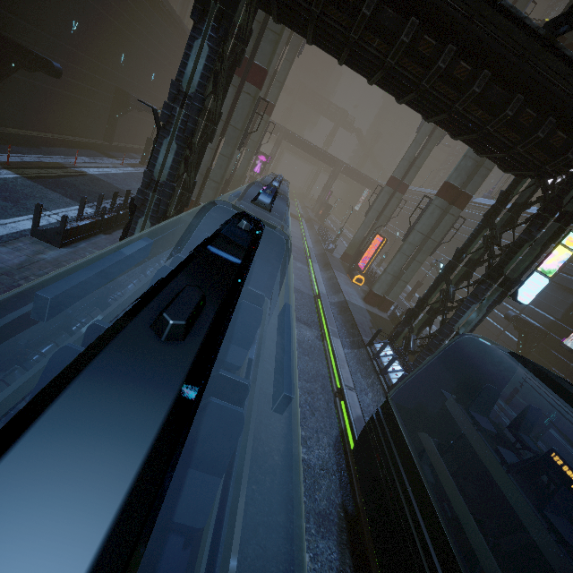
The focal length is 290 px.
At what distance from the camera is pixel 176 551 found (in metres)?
2.29

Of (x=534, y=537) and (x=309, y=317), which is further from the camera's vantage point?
(x=309, y=317)

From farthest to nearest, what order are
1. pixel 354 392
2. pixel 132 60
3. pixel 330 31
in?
pixel 132 60
pixel 354 392
pixel 330 31

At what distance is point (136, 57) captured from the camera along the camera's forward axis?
26625 mm

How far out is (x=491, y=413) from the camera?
16.2 m

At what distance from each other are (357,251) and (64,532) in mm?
32634

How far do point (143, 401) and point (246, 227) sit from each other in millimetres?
3170

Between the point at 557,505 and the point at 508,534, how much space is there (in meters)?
1.97

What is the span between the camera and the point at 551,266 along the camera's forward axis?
1152cm

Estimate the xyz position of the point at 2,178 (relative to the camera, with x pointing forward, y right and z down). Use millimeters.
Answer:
(12406, -12309, -4672)

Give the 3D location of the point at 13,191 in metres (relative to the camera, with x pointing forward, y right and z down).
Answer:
(11.99, -11.41, -3.99)

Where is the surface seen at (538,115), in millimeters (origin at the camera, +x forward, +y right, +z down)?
(9117, 8020, -5428)

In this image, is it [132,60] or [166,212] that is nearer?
[166,212]

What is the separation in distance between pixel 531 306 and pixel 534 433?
12.3 meters

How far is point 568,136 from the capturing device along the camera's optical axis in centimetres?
958

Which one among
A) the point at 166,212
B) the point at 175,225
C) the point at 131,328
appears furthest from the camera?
the point at 175,225

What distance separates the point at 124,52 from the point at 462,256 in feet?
103

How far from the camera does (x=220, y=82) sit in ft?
33.7

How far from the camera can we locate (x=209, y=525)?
123 inches

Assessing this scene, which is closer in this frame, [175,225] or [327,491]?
[327,491]

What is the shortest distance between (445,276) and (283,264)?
13487 mm

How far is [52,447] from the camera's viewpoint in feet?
2.89

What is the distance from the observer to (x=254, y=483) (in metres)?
7.55
